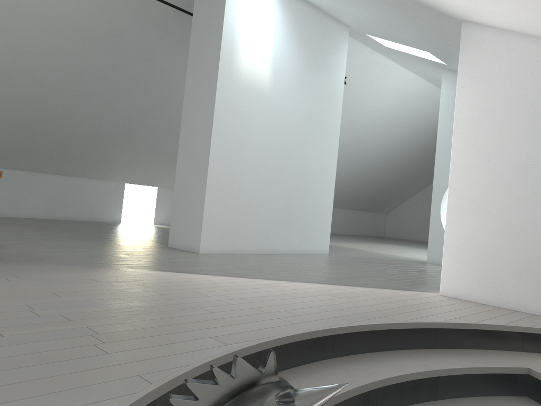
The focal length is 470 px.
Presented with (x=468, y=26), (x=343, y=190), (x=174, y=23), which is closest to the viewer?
(x=468, y=26)

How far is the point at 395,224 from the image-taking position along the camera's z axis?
18.4m

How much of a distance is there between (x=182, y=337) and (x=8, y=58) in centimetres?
641

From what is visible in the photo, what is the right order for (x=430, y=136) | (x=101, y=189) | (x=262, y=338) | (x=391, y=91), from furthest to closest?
1. (x=430, y=136)
2. (x=391, y=91)
3. (x=101, y=189)
4. (x=262, y=338)

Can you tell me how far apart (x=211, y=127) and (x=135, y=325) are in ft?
12.8

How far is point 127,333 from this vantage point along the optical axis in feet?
7.10

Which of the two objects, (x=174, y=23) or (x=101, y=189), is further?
(x=101, y=189)

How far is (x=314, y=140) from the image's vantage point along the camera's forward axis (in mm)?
7369

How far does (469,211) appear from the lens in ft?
13.9

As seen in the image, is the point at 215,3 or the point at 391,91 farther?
the point at 391,91

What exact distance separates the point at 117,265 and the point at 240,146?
2611mm

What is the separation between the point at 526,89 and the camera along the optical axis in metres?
4.01

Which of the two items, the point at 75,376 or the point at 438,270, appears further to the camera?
the point at 438,270

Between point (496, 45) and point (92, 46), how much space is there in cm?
574

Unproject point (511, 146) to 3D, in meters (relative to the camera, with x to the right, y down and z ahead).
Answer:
(2.08, -0.36, 4.04)

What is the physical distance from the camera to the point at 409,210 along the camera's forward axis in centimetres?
1807

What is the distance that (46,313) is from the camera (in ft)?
7.75

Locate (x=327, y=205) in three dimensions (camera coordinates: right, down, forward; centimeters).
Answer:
(93, 28, 767)

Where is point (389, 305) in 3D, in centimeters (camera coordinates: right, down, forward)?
(90, 88, 355)

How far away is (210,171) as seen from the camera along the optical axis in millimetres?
5916

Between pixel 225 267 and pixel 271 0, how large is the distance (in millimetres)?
3899

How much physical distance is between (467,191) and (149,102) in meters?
6.24

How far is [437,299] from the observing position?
4.07 meters
